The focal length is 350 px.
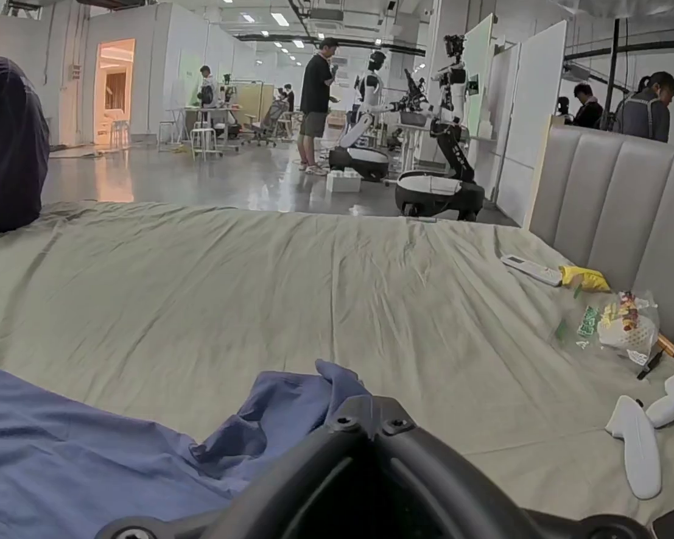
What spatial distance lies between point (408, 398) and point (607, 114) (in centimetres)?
133.5

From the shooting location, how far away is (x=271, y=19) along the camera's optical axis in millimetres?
5966

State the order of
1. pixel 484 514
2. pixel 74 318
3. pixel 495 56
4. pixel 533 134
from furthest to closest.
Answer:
pixel 495 56
pixel 533 134
pixel 74 318
pixel 484 514

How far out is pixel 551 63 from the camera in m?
1.970

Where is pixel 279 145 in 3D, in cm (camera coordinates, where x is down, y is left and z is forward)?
(-226.2, 109.0, 608.2)

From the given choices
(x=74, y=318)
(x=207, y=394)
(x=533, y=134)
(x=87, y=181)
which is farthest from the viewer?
(x=87, y=181)

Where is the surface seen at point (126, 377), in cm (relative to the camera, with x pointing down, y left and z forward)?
(12.5, 24.4, 34.4)

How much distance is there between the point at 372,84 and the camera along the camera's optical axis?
3498mm

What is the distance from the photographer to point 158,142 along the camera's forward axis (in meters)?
5.712

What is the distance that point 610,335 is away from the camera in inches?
16.79

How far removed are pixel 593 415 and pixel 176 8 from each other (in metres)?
8.066

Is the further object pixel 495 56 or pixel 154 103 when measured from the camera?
pixel 154 103

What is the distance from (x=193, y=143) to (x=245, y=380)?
534.8 centimetres

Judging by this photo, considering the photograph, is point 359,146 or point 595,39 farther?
point 595,39

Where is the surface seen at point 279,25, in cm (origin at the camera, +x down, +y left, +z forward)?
(-508.2, 134.8, 603.9)

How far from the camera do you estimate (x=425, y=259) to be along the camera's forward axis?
72.1 centimetres

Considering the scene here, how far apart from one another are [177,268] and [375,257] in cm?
39.1

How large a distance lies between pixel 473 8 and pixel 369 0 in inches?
95.20

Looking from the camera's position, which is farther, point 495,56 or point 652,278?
point 495,56

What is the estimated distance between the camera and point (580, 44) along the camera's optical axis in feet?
19.140

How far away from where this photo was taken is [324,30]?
612.4 cm

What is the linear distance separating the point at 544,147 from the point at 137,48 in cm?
767.4

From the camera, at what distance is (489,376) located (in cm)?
39.3
